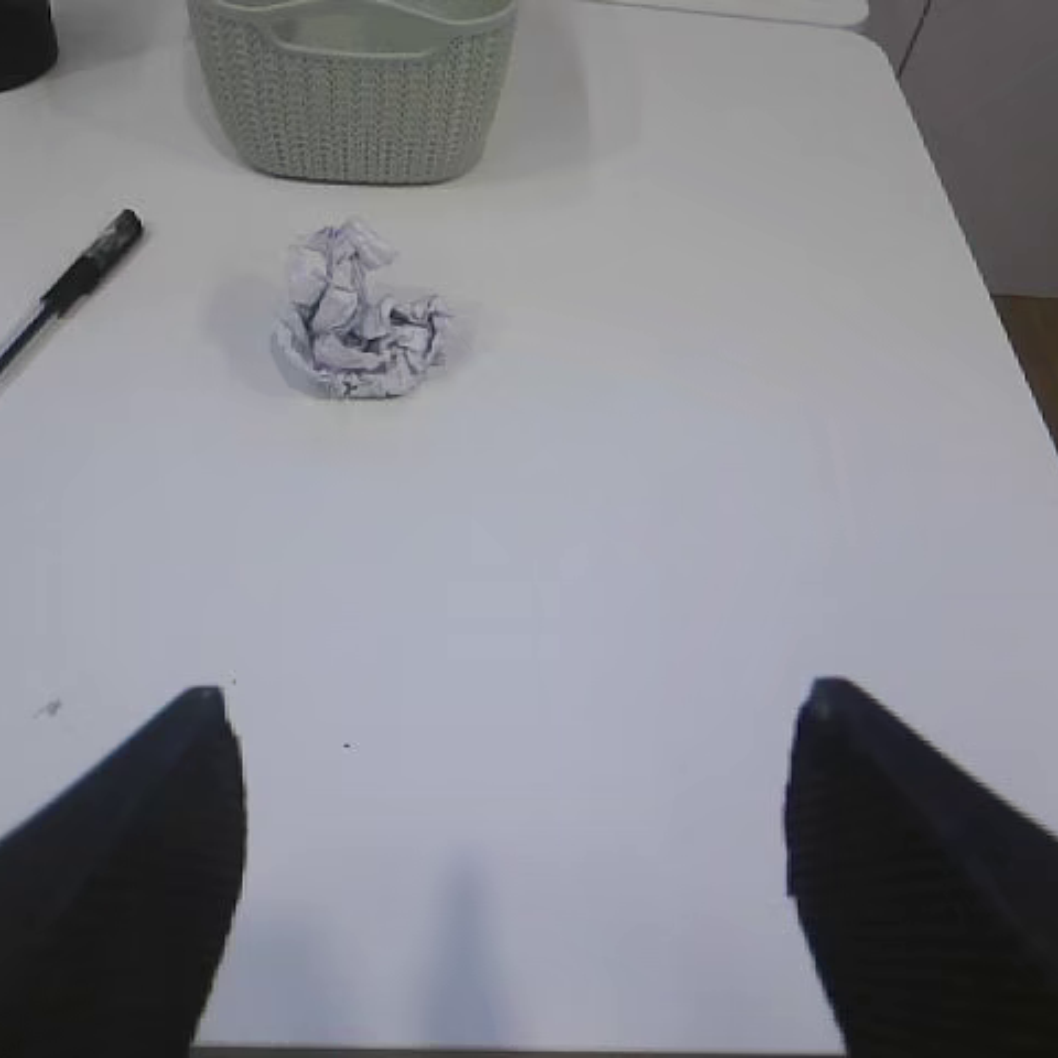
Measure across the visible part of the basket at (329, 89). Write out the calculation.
Physical size ≈ 13.2 cm
Opposite edges: (210, 92), (499, 92)
Apparent size = 499 − 210 = 289 px
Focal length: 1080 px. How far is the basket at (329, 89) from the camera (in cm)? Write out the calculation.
Distance = focal length × physical size ÷ apparent size = 1080 × 13.2 ÷ 289 = 49.3 cm
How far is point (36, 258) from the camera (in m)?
0.478
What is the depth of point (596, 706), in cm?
36.8
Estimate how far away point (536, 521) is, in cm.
41.4
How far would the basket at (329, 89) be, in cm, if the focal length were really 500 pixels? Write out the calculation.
Distance = focal length × physical size ÷ apparent size = 500 × 13.2 ÷ 289 = 22.8 cm
